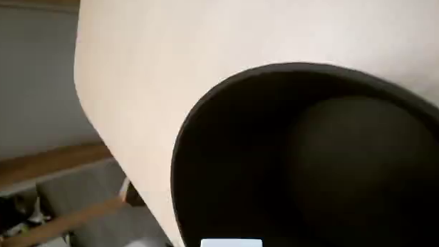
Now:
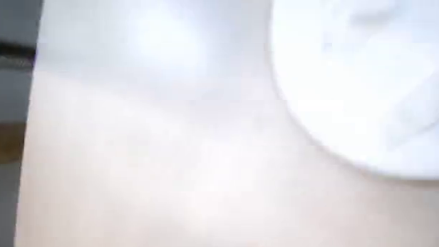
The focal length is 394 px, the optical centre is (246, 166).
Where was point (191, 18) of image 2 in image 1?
out of view
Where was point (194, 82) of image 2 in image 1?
out of view
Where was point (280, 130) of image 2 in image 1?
out of view
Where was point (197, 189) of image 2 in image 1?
out of view
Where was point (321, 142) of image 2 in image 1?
out of view
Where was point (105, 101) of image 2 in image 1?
out of view
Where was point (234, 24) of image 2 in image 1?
out of view
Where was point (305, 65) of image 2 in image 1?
out of view
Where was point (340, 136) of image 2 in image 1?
out of view
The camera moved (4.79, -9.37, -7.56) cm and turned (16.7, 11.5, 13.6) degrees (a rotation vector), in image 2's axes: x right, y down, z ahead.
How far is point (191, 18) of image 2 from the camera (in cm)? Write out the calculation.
In image 1: out of view, so can't triangulate
Depth by eye ≈ 26.2 cm
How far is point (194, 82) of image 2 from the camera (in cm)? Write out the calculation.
In image 1: out of view, so can't triangulate
Depth by eye ≈ 27.0 cm
